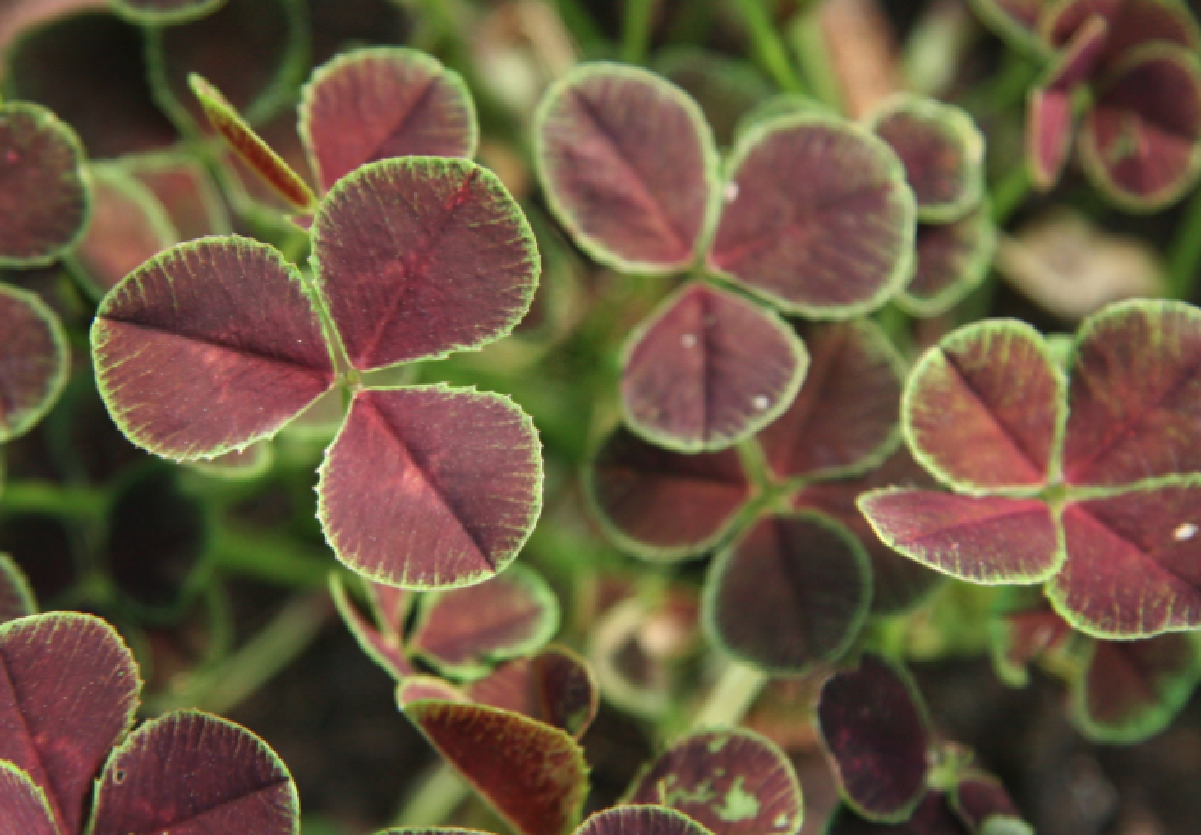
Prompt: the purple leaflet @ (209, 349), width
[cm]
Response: Side to side, the width of the purple leaflet @ (209, 349) is about 1.5 centimetres.

